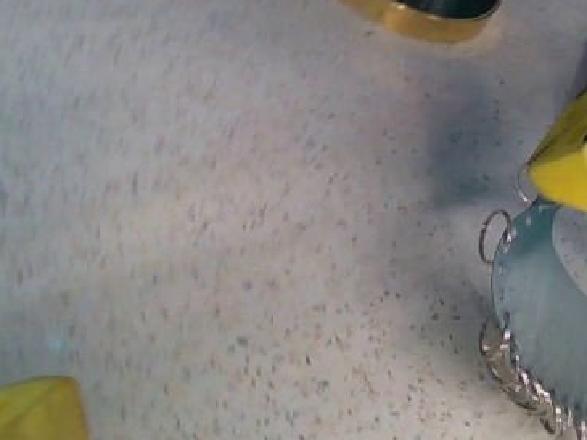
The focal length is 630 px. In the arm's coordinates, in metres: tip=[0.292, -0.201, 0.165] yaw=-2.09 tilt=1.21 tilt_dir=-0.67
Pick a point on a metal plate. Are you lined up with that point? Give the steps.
Metal plate: at (579, 347)
Spot straight below the gripper: below the picture
Gap right in the picture ≈ 0.154 m
Gap up in the picture ≈ 0.091 m
Picture right, in the arm's axes = (cos(yaw), sin(yaw)) = (cos(-2.09), sin(-2.09)) = (-0.496, -0.868)
Picture up, in the arm's axes = (-sin(yaw), cos(yaw)) = (0.868, -0.496)
Move = gap right × picture right + gap up × picture up = 0.154 × (-0.496, -0.868) + 0.091 × (0.868, -0.496) = (0.003, -0.179) m
New position = tip + move = (0.292, -0.201) + (0.003, -0.179) = (0.295, -0.380) m
Length of the move = √(0.003² + (-0.179)²) = 0.179 m
Lined up (within 0.02 m)? 0.179 ≥ 0.02, so no
